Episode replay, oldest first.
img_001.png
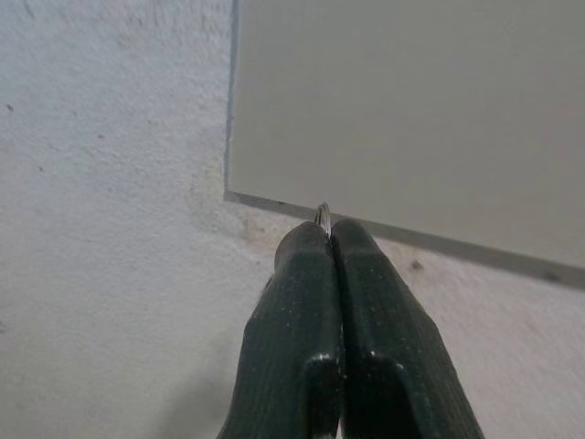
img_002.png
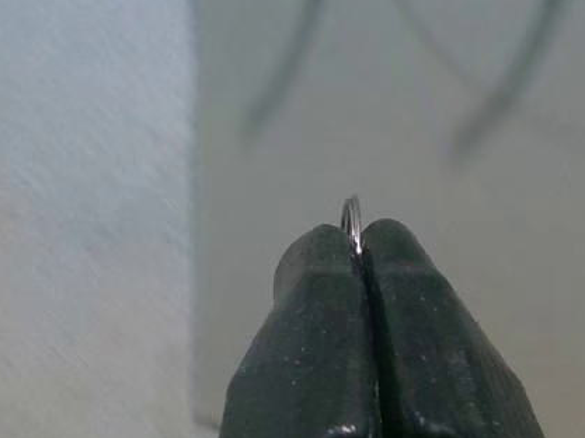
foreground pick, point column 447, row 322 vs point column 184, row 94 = point column 447, row 322
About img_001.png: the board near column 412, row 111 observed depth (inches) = 5.0
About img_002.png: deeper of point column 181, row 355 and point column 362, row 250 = point column 181, row 355
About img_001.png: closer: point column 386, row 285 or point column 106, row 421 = point column 386, row 285
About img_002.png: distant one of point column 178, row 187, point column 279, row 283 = point column 178, row 187
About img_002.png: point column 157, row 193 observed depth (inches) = 7.9
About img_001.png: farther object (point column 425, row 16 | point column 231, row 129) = point column 231, row 129
